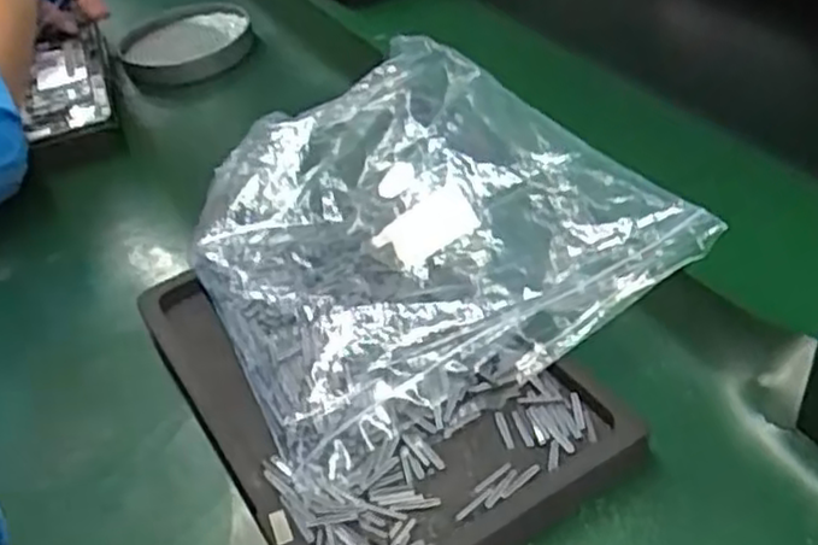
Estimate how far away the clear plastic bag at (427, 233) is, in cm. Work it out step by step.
Endpoints: (289, 468), (712, 212)
Actual size ≈ 28.1 cm
Size in pixels = √((712 - 289)² + (468 - 212)²) = 494 px
Focal length ≈ 840 px
Distance from the camera = focal length × actual size / size in pixels = 840 × 28.1 / 494 = 47.8 cm
